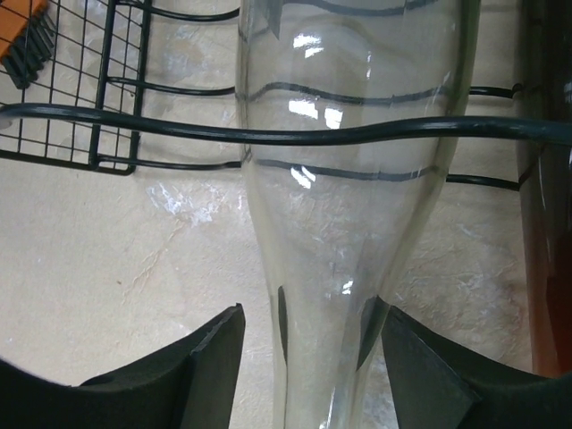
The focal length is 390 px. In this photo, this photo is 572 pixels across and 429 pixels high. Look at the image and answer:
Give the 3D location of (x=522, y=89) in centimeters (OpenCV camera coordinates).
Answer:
(8.0, -4.2, 12.5)

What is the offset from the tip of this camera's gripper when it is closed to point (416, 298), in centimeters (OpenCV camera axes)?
(5.1, 0.1, 3.0)

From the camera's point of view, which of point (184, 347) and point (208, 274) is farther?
point (208, 274)

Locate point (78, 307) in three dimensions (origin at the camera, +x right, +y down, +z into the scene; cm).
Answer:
(-12.7, 5.7, 24.6)

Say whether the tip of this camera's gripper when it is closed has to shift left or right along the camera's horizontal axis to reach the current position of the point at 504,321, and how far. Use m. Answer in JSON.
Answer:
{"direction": "right", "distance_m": 0.086}

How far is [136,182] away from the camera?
23.3cm

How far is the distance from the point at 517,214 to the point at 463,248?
0.089 feet

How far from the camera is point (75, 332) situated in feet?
0.809

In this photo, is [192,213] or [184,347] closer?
[184,347]

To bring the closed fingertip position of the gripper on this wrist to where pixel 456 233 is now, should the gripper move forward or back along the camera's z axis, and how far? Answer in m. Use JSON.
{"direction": "forward", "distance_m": 0.024}

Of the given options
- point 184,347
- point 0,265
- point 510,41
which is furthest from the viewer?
point 0,265

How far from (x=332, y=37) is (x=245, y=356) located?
161mm

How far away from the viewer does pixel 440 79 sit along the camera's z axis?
109 millimetres

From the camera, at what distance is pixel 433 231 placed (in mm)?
173

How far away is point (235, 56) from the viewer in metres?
0.208

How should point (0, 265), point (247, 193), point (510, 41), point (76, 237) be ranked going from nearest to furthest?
1. point (510, 41)
2. point (247, 193)
3. point (76, 237)
4. point (0, 265)

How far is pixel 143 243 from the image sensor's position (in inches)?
9.05

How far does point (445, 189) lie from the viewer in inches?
6.75

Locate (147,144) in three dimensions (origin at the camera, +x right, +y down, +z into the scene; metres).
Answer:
(-0.079, -0.040, 0.230)

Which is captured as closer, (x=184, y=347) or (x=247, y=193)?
(x=184, y=347)

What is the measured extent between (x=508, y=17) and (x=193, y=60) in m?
0.159

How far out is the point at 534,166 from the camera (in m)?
0.121

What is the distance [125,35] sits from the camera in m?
0.238

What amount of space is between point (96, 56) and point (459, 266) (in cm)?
23.9

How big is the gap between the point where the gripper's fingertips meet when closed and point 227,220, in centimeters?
8.5

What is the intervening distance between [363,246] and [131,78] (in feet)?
0.614
